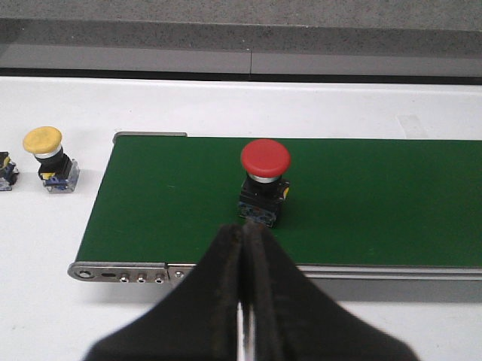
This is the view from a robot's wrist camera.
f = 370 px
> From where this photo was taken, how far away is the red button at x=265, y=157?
approx. 28.4 centimeters
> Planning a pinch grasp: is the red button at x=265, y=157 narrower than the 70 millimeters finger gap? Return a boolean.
true
